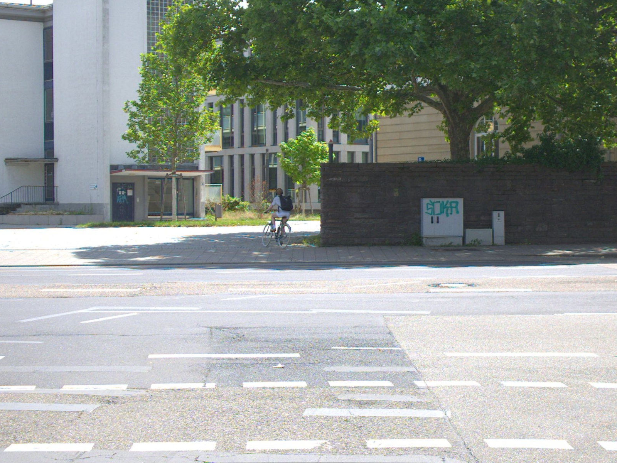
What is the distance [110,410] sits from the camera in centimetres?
937

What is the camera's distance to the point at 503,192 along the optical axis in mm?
37541

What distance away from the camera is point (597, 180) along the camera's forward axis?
1489 inches

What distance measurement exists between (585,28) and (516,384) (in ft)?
74.2

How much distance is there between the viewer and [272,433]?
8.39m

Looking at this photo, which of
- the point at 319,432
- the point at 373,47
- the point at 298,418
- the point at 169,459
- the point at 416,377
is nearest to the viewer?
the point at 169,459

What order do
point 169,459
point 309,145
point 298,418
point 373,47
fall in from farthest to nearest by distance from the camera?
1. point 309,145
2. point 373,47
3. point 298,418
4. point 169,459

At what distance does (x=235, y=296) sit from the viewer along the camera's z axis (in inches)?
748

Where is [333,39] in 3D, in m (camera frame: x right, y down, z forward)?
(0.68, -5.15, 35.76)

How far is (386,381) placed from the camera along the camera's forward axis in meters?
10.8

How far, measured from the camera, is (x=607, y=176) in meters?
37.8

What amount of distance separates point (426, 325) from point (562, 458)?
769 centimetres

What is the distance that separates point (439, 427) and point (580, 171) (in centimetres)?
3003

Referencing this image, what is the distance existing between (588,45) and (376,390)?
23.5 meters

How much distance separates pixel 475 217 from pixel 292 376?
87.7ft

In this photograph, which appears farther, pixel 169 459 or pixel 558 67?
pixel 558 67

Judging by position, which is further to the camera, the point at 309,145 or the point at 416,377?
the point at 309,145

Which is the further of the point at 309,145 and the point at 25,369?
the point at 309,145

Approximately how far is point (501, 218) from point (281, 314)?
2185cm

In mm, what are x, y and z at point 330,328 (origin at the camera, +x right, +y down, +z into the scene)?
(252, 1093, 15002)

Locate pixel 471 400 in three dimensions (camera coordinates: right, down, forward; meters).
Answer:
(1.21, 1.25, 9.82)

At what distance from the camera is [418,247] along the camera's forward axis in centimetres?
3640

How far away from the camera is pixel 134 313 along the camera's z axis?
16692 millimetres
